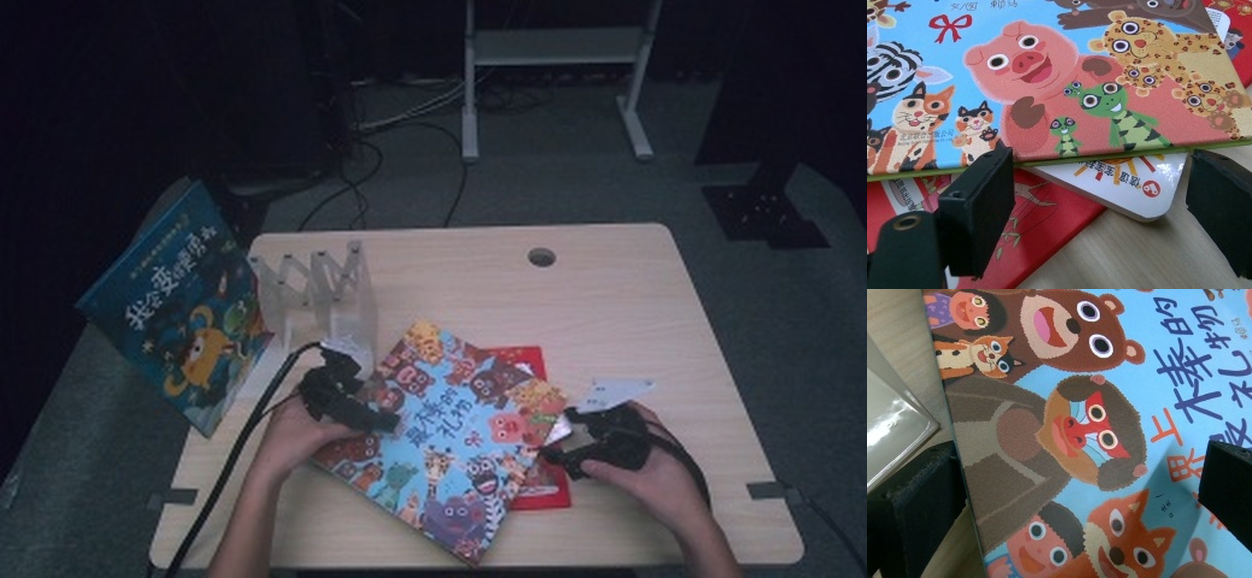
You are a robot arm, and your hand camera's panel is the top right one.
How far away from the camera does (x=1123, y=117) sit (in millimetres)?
97

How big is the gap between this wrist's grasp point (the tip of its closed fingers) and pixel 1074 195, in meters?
0.02

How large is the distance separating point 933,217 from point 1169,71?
99 mm

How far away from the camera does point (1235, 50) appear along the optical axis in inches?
5.49

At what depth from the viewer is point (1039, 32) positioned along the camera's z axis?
128 millimetres

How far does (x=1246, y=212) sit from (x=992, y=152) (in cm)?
7.4

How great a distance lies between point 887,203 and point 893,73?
0.06m

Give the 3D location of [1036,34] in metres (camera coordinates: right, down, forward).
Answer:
(-0.011, -0.054, 0.128)

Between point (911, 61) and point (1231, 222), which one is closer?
point (1231, 222)

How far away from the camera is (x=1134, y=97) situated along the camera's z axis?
100 mm

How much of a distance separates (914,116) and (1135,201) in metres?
0.09

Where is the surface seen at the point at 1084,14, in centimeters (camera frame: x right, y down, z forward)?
(1.3, -6.7, 13.4)

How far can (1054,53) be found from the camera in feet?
0.39

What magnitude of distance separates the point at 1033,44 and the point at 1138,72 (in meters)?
0.05

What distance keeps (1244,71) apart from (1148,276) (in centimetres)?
11.5

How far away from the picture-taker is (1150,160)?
11.0 centimetres

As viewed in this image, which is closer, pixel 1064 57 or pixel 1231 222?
pixel 1231 222

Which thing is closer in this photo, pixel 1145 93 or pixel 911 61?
pixel 1145 93

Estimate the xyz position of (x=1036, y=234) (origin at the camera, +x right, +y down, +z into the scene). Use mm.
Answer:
(-9, 37, 107)

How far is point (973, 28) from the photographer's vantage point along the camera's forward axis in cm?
13.5

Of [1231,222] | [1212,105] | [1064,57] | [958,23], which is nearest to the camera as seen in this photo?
[1231,222]

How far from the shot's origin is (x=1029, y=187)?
0.384ft

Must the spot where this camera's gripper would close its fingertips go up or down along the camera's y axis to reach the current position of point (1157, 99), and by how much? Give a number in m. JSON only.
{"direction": "up", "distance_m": 0.024}

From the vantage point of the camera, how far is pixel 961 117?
0.10m

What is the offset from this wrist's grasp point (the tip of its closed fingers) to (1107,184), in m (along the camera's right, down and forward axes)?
(0.004, 0.010, -0.005)

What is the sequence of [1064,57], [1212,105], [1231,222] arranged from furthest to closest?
[1064,57], [1212,105], [1231,222]

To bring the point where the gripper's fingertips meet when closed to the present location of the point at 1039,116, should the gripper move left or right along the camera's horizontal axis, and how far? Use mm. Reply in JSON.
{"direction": "left", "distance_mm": 23}
